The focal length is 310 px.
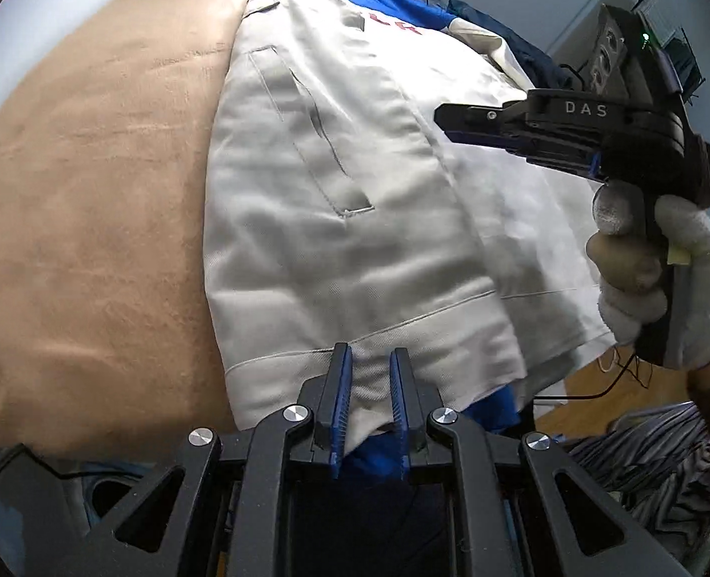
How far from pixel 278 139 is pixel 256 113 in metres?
0.027

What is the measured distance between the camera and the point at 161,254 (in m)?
0.127

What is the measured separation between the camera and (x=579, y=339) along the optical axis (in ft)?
0.597

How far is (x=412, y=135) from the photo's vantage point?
172mm

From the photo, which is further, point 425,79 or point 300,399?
point 425,79

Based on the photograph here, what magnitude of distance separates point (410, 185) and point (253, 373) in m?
0.118

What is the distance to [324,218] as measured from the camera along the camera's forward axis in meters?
0.132

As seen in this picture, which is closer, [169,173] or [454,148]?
[169,173]

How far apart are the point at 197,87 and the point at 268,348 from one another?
0.212m

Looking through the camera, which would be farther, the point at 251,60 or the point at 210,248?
the point at 251,60

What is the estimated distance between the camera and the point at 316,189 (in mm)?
138

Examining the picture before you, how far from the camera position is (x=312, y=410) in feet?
0.269

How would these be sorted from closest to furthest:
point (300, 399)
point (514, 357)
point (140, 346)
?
1. point (300, 399)
2. point (140, 346)
3. point (514, 357)

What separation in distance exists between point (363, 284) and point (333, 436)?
70mm

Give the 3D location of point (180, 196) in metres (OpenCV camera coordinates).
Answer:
(-0.095, -0.049, 0.141)

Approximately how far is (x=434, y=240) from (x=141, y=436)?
0.532ft

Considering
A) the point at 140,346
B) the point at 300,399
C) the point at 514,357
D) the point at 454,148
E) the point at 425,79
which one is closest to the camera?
the point at 300,399

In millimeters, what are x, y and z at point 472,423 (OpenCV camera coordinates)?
(31, 36, 72)

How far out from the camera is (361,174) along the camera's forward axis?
0.150 meters

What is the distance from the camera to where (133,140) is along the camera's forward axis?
0.461 feet

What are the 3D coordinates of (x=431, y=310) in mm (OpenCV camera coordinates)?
(34, 10, 131)

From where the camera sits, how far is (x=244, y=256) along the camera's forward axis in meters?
0.120

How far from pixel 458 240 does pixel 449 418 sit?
0.314ft
